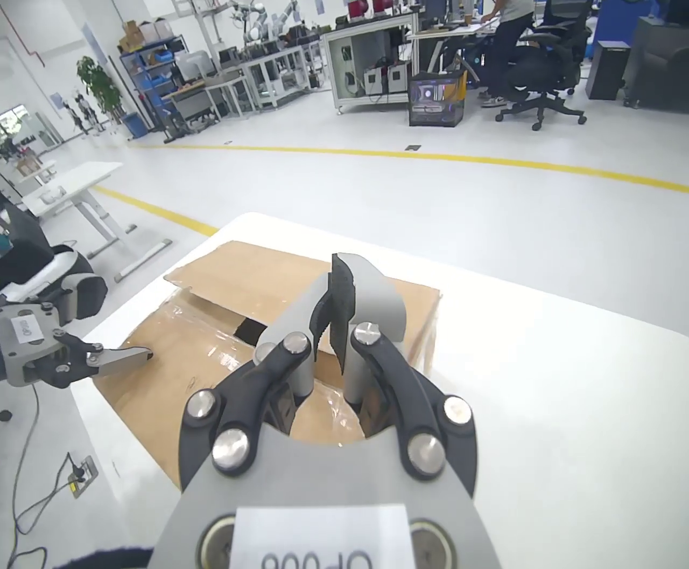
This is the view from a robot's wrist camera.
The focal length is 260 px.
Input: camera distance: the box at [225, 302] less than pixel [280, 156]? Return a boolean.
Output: true
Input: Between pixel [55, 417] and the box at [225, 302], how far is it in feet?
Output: 5.2
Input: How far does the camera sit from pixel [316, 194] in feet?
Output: 6.6
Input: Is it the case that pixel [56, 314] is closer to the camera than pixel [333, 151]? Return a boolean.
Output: true
